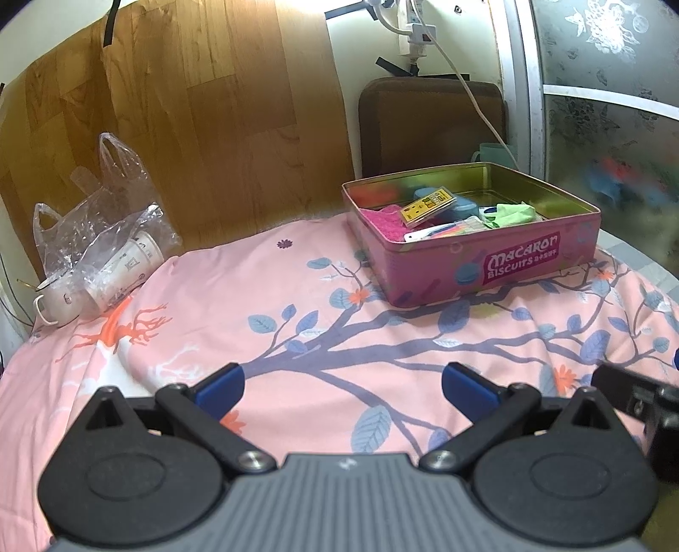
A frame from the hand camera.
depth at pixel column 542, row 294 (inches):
11.5
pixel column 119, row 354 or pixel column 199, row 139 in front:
pixel column 119, row 354
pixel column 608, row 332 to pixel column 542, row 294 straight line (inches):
3.4
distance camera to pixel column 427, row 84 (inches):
20.5
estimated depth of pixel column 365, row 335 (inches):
11.4
